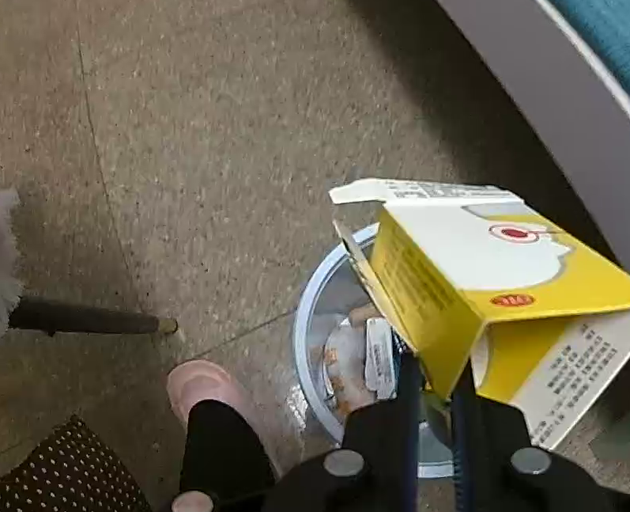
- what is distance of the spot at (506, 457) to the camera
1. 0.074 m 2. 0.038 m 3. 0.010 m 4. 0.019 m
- 1
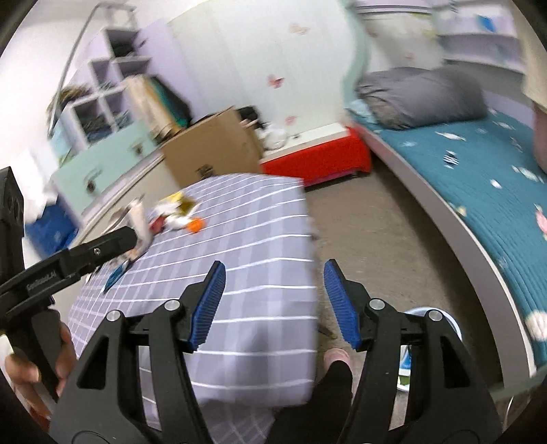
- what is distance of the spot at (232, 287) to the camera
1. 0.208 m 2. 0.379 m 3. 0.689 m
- 1
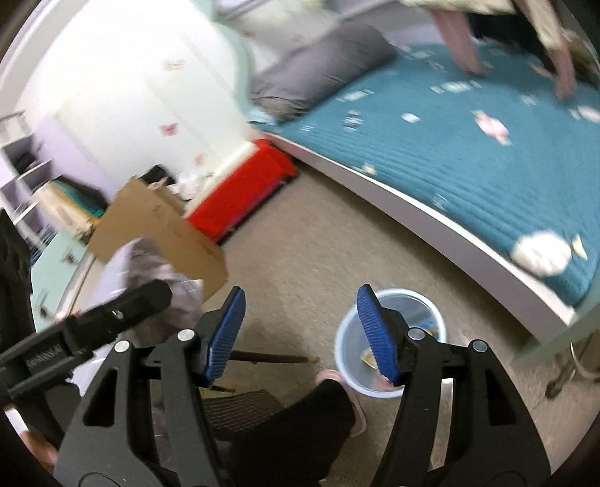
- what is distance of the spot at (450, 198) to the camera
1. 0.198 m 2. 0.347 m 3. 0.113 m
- 2
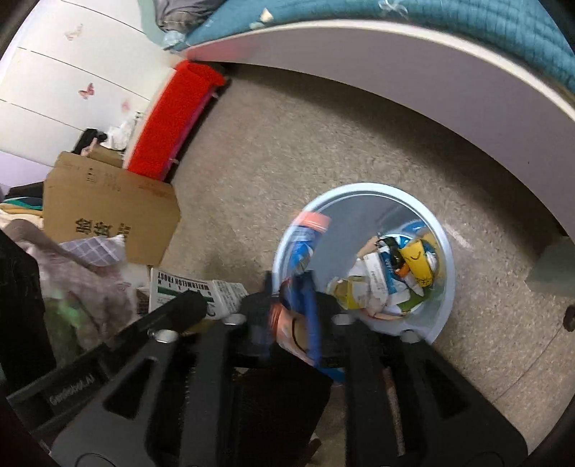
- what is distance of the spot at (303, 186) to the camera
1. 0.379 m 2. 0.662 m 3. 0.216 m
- 2
